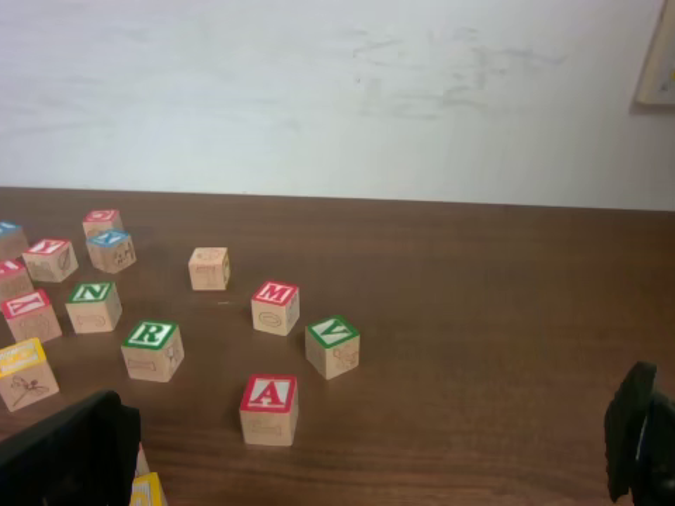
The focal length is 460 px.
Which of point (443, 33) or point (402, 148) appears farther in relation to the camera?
point (402, 148)

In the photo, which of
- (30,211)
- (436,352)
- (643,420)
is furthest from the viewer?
(30,211)

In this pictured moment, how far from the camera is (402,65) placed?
53.9cm

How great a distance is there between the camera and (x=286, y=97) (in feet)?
1.865

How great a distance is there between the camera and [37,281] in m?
0.442

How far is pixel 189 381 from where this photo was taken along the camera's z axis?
0.335m

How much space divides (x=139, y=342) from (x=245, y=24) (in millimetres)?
387

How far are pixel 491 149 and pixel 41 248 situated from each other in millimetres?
521

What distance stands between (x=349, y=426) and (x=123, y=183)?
0.508 metres

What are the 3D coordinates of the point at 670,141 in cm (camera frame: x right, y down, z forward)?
(42.5, -14.3, 56.6)

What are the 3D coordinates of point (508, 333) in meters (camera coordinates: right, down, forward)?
(0.146, 0.069, 0.386)

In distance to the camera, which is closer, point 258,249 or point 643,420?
point 643,420

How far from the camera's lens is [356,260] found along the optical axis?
48.8 centimetres

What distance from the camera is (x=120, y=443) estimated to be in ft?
0.288

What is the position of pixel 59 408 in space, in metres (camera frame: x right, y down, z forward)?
(-0.189, 0.106, 0.313)

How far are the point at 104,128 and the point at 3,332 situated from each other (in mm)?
321

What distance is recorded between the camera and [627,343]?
0.377 metres

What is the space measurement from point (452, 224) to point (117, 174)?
460 mm

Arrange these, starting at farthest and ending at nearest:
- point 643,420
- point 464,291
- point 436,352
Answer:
1. point 464,291
2. point 436,352
3. point 643,420

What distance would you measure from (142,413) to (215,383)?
0.051 meters

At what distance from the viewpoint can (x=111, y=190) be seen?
25.51 inches

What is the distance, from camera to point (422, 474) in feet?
0.886

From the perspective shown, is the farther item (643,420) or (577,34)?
(577,34)
